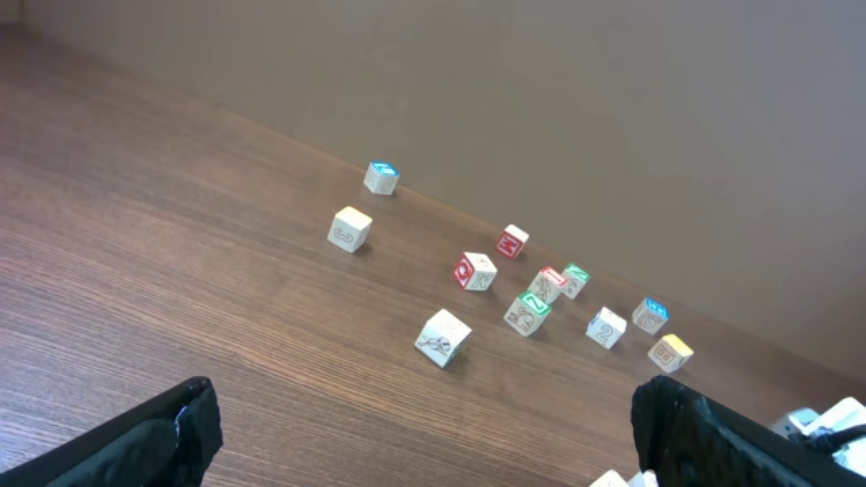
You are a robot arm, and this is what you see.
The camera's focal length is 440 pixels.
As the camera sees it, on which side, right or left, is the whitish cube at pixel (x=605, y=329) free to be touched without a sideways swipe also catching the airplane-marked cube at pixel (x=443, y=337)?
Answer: right
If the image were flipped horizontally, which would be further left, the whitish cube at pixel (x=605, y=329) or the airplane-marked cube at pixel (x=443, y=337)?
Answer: the whitish cube
